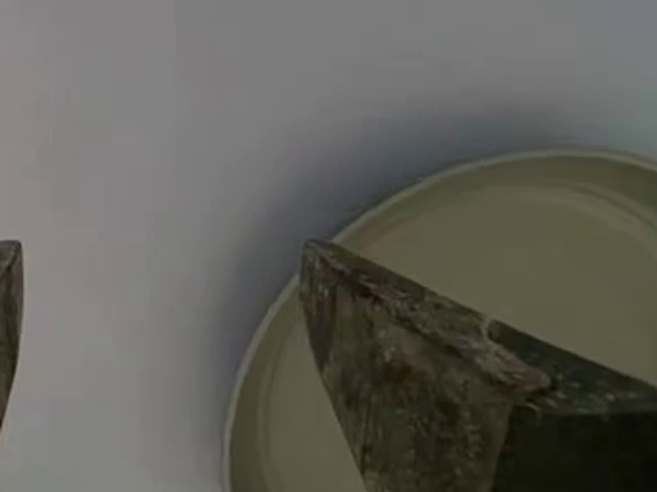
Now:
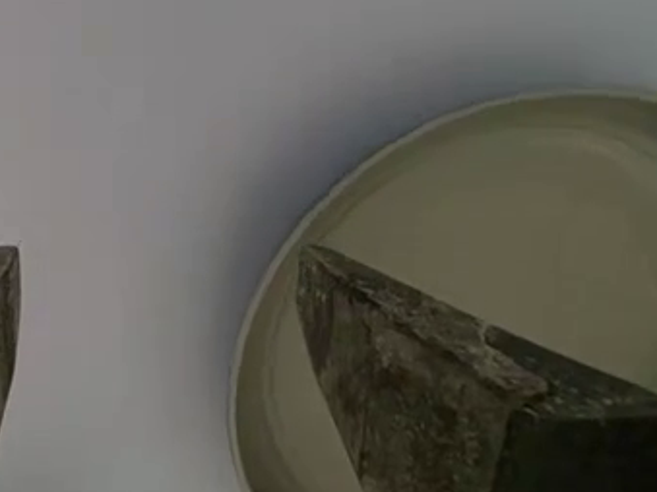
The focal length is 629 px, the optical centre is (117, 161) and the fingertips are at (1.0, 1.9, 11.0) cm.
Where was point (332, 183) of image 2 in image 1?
[335, 230]
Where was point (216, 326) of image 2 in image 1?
[216, 356]
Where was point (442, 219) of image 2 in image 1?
[440, 269]
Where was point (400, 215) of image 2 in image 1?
[399, 262]
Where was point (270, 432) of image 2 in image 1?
[260, 466]
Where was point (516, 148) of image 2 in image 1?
[510, 205]
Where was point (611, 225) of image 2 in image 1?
[600, 283]
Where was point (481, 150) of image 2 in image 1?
[477, 205]
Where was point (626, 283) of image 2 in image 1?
[616, 339]
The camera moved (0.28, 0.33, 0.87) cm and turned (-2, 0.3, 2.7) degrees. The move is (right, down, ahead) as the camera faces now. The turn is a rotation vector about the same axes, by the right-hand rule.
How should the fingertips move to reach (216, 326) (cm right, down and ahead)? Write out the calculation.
In image 1: (216, 356)
Lens distortion: small
Without the rotation = (216, 356) rotated by (2, -0.3, -2.7) degrees = (220, 327)
Parallax in x = 220 - 216 = 4 px, too small to triangulate
Depth ≈ 21.7 cm
Right of the camera = (x - centre x) · depth / focal length = (216 - 117) · 21.7 / 629 = 3.4 cm
Down from the camera = (y - centre y) · depth / focal length = (326 - 161) · 21.7 / 629 = 5.7 cm
Offset = (right, down, depth) - fingertips = (3.4, 5.7, 21.7) - (1.0, 1.9, 11.0) = (2.4, 3.8, 10.7) cm
Between the fingers? no
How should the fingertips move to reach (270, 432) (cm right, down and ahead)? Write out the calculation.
In image 1: (260, 466)
Lens distortion: small
Without the rotation = (260, 466) rotated by (2, -0.3, -2.7) degrees = (268, 432)
Parallax in x = 268 - 270 = -2 px, too small to triangulate
Depth ≈ 20.9 cm
Right of the camera = (x - centre x) · depth / focal length = (270 - 117) · 20.9 / 629 = 5.1 cm
Down from the camera = (y - centre y) · depth / focal length = (432 - 161) · 20.9 / 629 = 9.0 cm
Offset = (right, down, depth) - fingertips = (5.1, 9.0, 20.9) - (1.0, 1.9, 11.0) = (4.1, 7.1, 9.9) cm
Between the fingers? no
